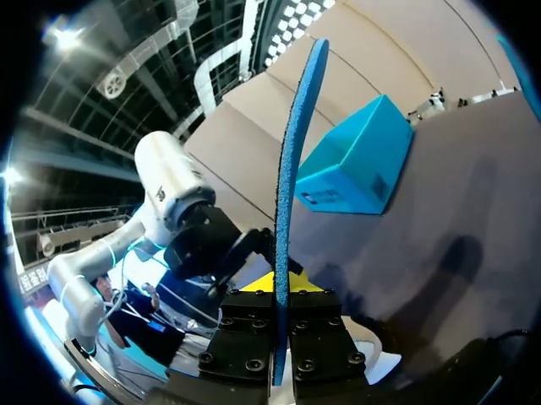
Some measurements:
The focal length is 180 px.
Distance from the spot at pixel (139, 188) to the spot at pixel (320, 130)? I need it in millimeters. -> Estimated: 6012 mm.
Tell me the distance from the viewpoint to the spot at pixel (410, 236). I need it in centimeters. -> Roughly 23.3 cm from the viewpoint.
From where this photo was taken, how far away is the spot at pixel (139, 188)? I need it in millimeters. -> The camera is 4633 mm from the spot at pixel (139, 188).
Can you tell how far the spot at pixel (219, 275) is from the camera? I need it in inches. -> Approximately 8.5 in.
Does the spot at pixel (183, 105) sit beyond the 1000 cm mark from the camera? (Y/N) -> N
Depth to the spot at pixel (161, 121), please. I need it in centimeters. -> Maybe 404.7 cm.
